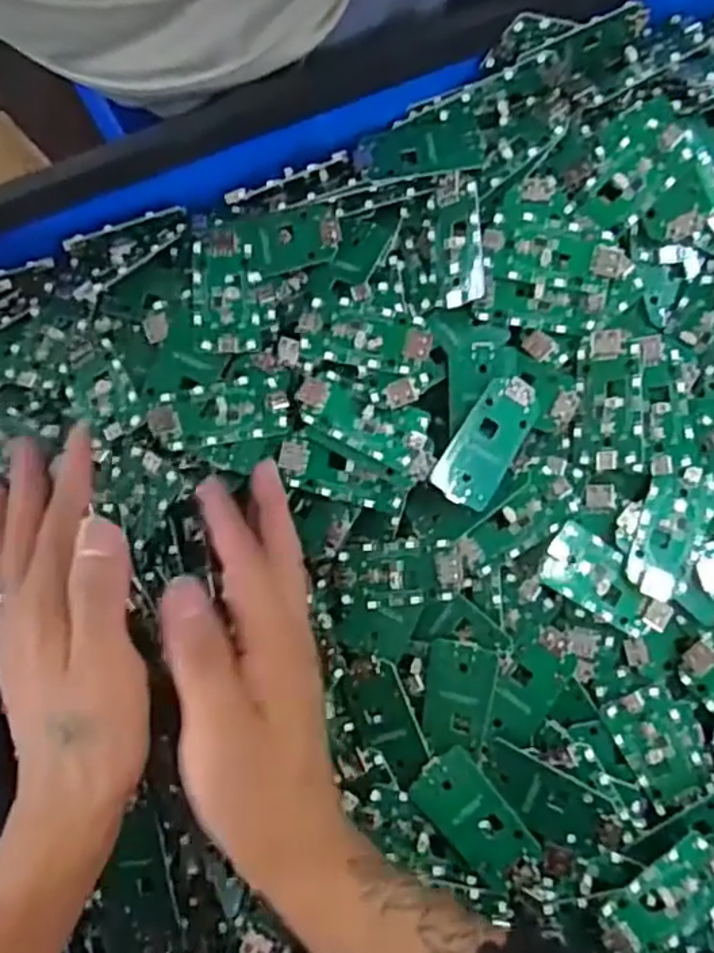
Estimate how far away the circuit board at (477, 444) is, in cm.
36.2
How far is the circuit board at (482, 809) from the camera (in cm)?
34.6
